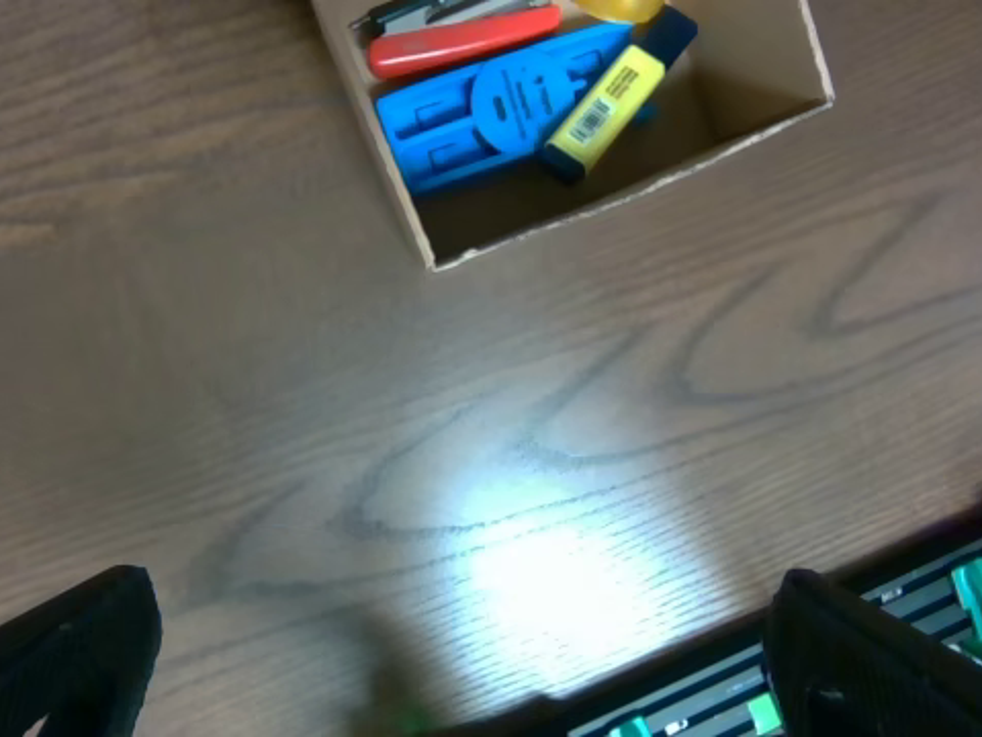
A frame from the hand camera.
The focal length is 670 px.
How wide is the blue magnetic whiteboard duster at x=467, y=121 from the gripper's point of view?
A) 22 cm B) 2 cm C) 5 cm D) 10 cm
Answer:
C
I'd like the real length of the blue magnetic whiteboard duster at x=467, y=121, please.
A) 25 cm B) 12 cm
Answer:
B
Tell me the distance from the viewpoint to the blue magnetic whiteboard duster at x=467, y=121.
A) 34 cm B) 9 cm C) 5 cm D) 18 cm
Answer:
A
